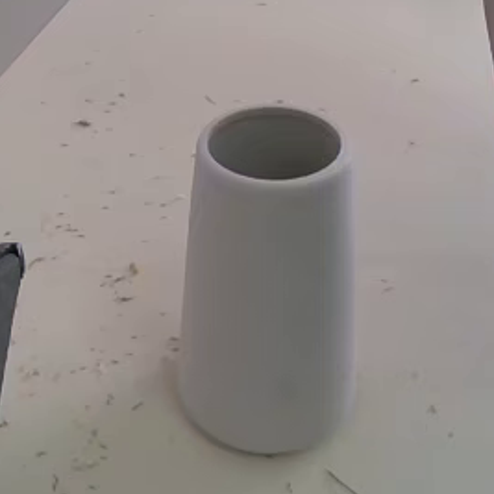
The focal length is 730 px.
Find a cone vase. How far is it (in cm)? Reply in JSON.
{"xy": [267, 278], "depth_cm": 26.1}
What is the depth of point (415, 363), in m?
0.352
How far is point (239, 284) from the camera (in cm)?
26.5
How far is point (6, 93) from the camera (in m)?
0.579
